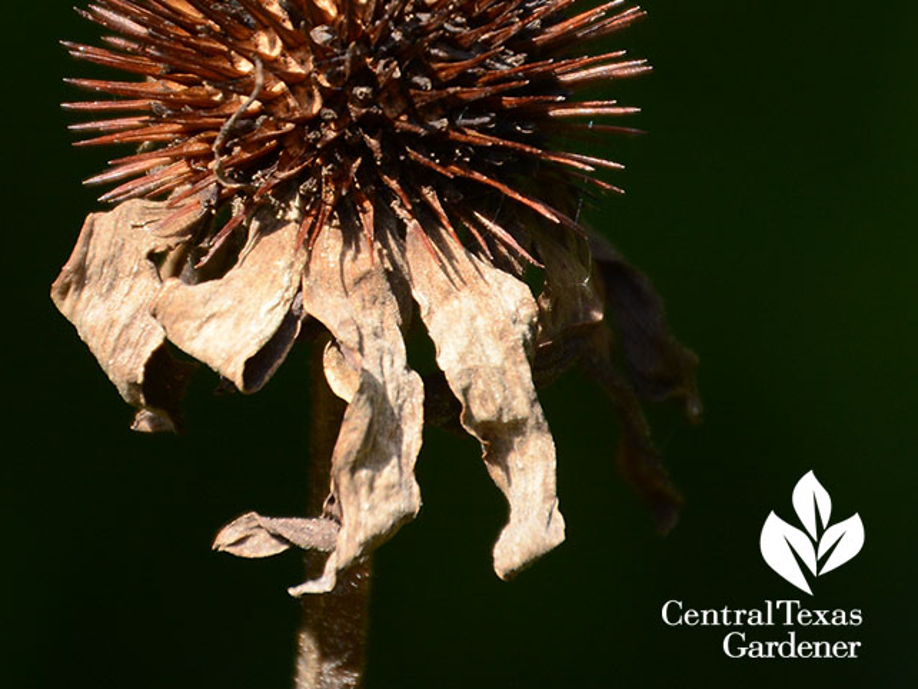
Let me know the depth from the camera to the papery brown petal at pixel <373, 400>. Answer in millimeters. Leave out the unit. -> 112
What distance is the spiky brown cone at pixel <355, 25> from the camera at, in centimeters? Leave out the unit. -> 11.6
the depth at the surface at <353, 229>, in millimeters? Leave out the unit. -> 118
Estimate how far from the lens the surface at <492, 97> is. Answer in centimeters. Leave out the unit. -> 11.9
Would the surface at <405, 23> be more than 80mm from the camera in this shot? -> yes
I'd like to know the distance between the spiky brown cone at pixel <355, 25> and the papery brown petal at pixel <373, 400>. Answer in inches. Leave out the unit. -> 0.8
